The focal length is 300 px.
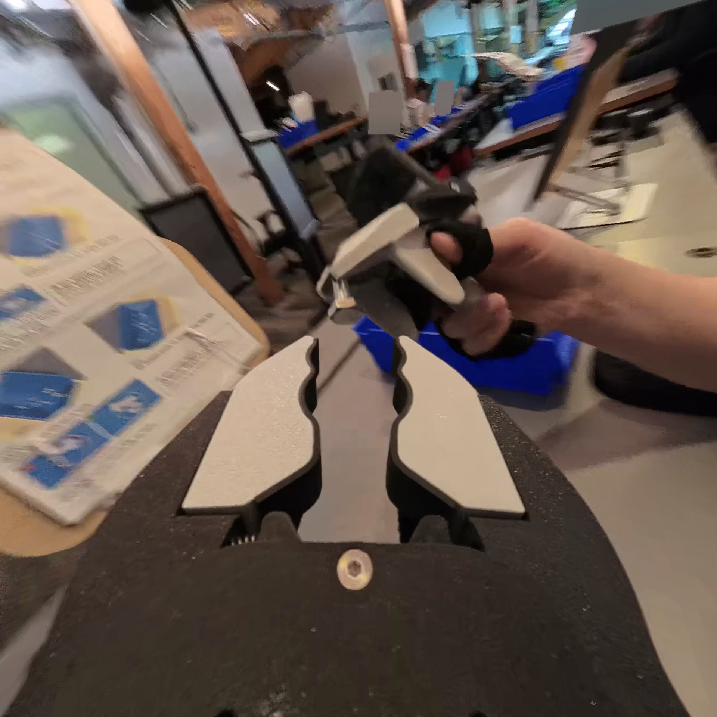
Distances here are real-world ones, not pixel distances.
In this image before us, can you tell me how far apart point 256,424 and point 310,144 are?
257.1cm

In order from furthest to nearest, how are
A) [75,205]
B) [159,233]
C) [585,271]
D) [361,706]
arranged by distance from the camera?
[159,233] > [75,205] > [585,271] > [361,706]

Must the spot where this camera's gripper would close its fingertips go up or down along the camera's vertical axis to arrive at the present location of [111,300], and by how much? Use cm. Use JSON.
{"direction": "up", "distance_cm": 6.1}

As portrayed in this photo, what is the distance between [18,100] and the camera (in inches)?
102.26

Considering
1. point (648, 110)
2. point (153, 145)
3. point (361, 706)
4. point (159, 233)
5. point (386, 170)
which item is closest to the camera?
point (361, 706)

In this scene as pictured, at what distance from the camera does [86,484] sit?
0.309 metres

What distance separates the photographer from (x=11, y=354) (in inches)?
11.78

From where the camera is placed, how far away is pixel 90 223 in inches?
14.69

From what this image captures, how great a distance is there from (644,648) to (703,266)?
2.147 ft

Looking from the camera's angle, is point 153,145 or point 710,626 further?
point 153,145

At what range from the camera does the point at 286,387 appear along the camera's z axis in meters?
0.095

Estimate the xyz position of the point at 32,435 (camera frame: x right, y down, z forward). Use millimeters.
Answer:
(-320, 76, 295)

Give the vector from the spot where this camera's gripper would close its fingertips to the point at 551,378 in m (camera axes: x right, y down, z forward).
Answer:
(0.227, 0.032, 0.209)

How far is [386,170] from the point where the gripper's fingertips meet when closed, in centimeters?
16.8

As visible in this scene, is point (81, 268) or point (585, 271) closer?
point (585, 271)

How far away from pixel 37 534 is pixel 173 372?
7.47 inches

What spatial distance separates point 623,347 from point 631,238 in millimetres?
572

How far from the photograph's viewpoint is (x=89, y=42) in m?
2.867

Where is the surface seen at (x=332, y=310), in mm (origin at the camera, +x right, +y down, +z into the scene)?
(-12, -21, 135)

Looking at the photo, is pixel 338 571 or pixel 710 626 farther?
pixel 710 626

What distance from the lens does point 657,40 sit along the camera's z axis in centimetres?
133.8

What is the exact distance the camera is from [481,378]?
417 millimetres

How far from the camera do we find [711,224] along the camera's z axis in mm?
564

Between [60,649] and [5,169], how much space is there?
568 mm

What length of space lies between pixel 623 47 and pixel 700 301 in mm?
782

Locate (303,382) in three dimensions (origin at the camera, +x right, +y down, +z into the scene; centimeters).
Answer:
(-1.8, 0.8, 9.8)

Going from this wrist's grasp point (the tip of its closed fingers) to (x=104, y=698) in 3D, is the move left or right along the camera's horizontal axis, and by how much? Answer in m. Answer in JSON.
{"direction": "left", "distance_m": 0.031}
